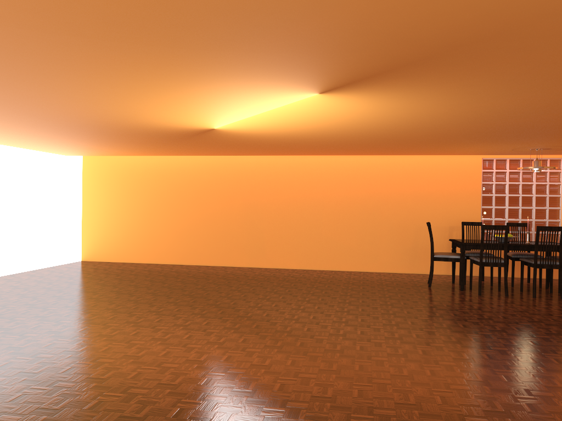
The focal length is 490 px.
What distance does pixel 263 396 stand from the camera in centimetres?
250

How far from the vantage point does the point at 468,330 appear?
3.93 meters

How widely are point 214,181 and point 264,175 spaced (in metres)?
0.82

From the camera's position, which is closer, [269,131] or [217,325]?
[217,325]

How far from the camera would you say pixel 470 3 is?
1.72m

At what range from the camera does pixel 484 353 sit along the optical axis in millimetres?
3297

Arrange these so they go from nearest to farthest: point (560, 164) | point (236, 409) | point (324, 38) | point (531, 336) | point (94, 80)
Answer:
point (324, 38) → point (236, 409) → point (94, 80) → point (531, 336) → point (560, 164)

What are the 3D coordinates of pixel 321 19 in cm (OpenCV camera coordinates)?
(16, -75, 190)

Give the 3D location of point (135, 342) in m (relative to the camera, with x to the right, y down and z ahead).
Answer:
(-1.03, 0.93, 3.43)

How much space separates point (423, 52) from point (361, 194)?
5.11 m

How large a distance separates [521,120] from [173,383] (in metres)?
3.34

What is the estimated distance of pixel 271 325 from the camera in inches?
157

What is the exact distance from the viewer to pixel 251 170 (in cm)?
763

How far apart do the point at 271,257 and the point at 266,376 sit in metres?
4.79

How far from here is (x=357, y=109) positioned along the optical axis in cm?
364

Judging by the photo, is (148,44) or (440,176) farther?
(440,176)

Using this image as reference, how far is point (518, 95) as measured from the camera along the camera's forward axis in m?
3.11

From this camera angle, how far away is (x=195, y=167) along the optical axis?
7.79m

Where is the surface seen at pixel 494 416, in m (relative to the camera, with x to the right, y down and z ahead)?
(1.01, 0.98, 2.30)

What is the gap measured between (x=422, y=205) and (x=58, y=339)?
17.5 ft

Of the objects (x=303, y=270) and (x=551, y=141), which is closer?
(x=551, y=141)

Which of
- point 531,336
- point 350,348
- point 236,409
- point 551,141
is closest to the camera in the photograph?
point 236,409

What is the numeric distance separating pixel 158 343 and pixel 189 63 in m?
1.96
